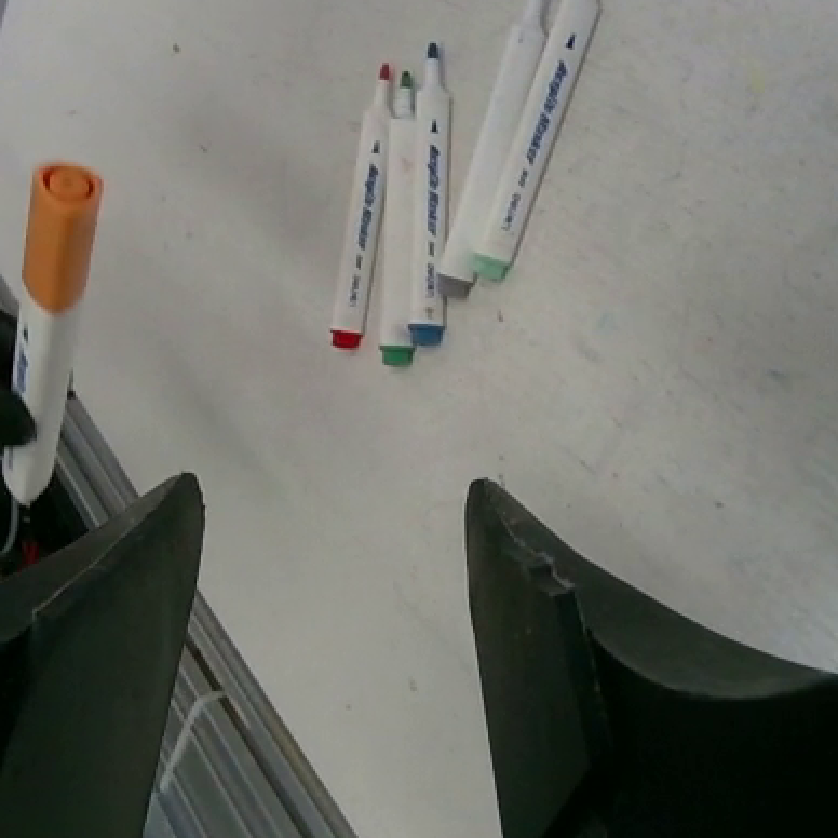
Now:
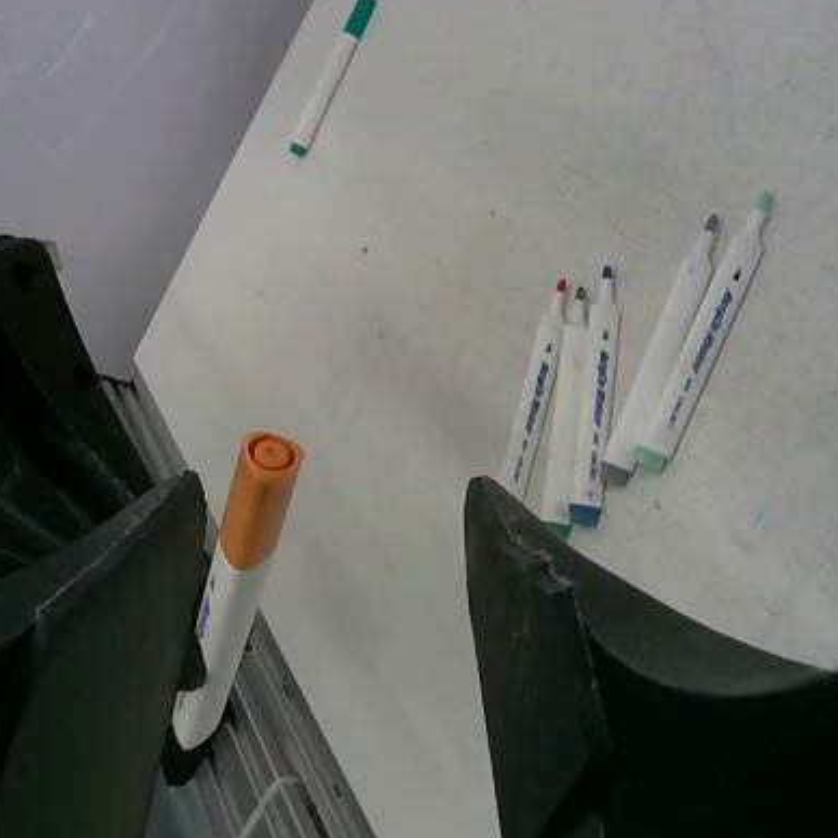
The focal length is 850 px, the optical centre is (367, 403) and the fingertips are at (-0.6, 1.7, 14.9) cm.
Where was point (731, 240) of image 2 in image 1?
out of view
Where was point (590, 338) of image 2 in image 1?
[419, 131]
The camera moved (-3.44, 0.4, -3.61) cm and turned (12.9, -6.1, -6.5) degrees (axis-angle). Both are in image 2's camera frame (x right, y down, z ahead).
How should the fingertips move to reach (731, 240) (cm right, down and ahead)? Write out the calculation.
Same point in image 1: out of view, so can't triangulate
Depth by eye ≈ 31.6 cm
Right of the camera = (x − centre x) × depth ÷ focal length = (731 − 367) × 31.6 ÷ 850 = 13.5 cm
Down from the camera = (y − centre y) × depth ÷ focal length = (240 − 403) × 31.6 ÷ 850 = -6.1 cm
Offset = (right, down, depth) − fingertips = (13.5, -6.1, 31.6) − (-0.6, 1.7, 14.9) = (14.1, -7.8, 16.7) cm
Between the fingers? no
